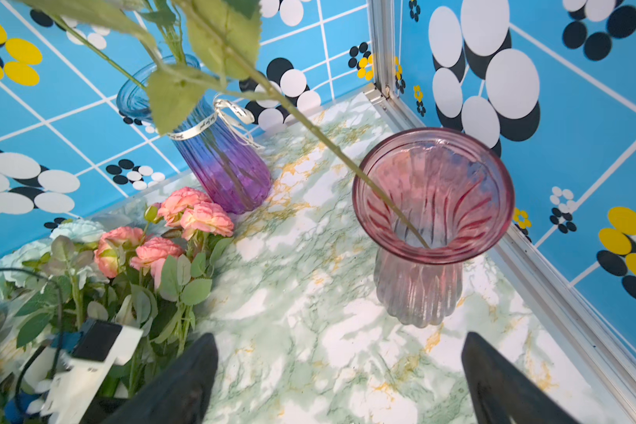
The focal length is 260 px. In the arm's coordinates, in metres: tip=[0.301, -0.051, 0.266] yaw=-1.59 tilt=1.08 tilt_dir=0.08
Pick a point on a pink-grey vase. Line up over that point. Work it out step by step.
Pink-grey vase: pixel (443, 158)
Spot straight below the gripper: (373, 380)
Gap right in the picture ~ 0.071 m
Gap up in the picture ~ 0.119 m
Picture right, in the arm's axes = (cos(yaw), sin(yaw)) = (cos(-1.59), sin(-1.59)) = (-0.019, -1.000)
Picture up, in the arm's axes = (-sin(yaw), cos(yaw)) = (1.000, -0.019)
Move = gap right * picture right + gap up * picture up = 0.071 * (-0.019, -1.000) + 0.119 * (1.000, -0.019) = (0.118, -0.073) m
Goal = tip + move = (0.301, -0.051) + (0.118, -0.073) = (0.419, -0.124) m
Length of the move = sqrt(0.118**2 + (-0.073)**2) = 0.139 m
Lined up to begin with (within 0.02 m)? 0.139 >= 0.02, so no
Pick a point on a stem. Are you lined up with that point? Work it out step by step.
Stem: pixel (192, 14)
Spot straight below the gripper: (373, 380)
Gap right in the picture ~ -0.043 m
Gap up in the picture ~ 0.096 m
Picture right, in the arm's axes = (cos(yaw), sin(yaw)) = (cos(-1.59), sin(-1.59)) = (-0.019, -1.000)
Picture up, in the arm's axes = (-sin(yaw), cos(yaw)) = (1.000, -0.019)
Move = gap right * picture right + gap up * picture up = -0.043 * (-0.019, -1.000) + 0.096 * (1.000, -0.019) = (0.097, 0.041) m
Goal = tip + move = (0.301, -0.051) + (0.097, 0.041) = (0.398, -0.010) m
Length of the move = sqrt(0.097**2 + 0.041**2) = 0.105 m
Lined up (within 0.02 m)? 0.105 >= 0.02, so no
